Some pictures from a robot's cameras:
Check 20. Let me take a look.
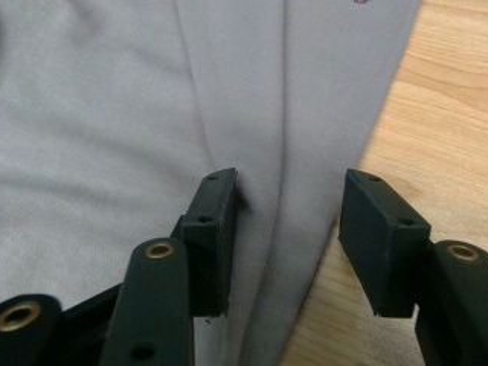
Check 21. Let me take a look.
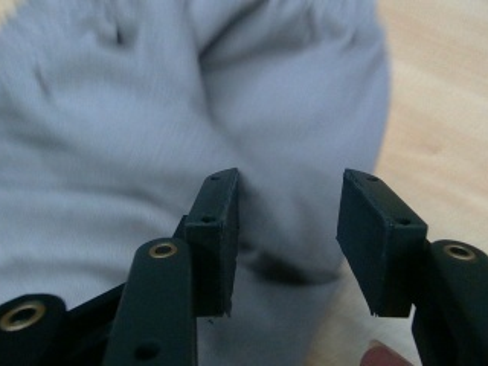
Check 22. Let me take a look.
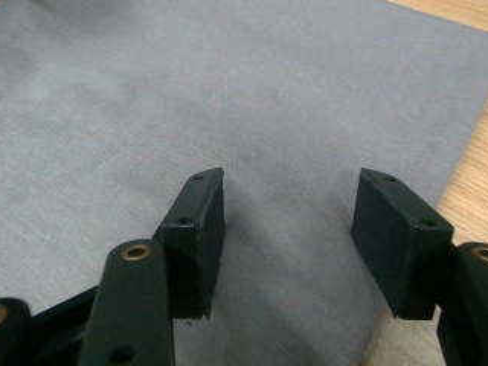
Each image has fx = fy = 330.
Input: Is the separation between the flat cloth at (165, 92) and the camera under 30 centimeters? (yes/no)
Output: Yes
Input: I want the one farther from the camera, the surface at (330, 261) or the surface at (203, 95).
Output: The surface at (203, 95)
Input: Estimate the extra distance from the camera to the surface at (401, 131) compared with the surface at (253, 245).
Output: 2.2 centimeters
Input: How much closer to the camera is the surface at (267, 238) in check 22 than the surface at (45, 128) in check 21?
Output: 3.3 centimeters
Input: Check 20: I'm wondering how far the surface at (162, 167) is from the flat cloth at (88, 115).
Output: 4.7 centimeters
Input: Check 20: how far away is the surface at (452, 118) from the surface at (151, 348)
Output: 13.7 centimeters
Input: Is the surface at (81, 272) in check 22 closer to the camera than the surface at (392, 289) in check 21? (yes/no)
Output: No
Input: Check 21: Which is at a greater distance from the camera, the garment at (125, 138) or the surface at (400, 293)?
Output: The garment at (125, 138)
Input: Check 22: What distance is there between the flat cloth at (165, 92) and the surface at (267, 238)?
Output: 8.3 centimeters
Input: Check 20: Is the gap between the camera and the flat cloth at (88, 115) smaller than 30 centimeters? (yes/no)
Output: Yes
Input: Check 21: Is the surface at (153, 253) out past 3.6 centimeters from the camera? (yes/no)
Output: Yes
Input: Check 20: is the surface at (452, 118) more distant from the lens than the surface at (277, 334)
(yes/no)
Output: Yes
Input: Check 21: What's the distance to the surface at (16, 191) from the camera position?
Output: 11.6 centimeters
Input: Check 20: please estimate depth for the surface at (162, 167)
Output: 11.3 centimeters
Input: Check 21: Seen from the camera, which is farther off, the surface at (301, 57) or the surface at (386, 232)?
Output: The surface at (301, 57)
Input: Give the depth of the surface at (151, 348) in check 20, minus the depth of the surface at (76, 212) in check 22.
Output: -5.8 centimeters
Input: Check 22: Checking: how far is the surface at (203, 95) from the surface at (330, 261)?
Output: 8.6 centimeters
